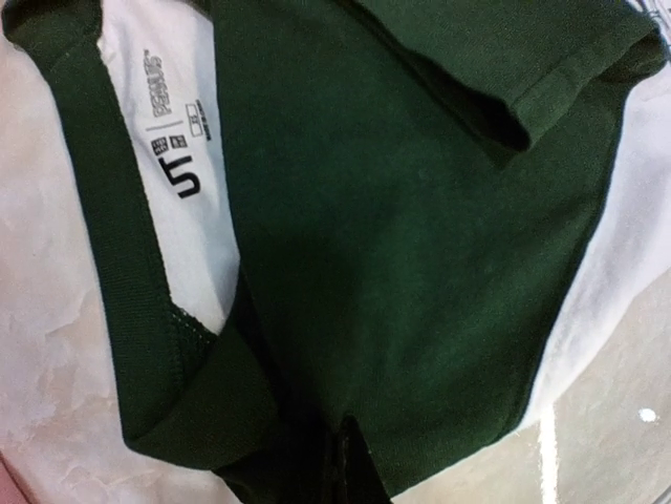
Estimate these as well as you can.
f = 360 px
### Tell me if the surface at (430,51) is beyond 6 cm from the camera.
Yes.

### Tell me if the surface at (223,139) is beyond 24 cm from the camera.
No.

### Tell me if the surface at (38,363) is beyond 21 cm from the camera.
No.

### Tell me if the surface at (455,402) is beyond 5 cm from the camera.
Yes.

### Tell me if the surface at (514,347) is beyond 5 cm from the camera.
Yes.

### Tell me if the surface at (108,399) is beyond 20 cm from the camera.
No.

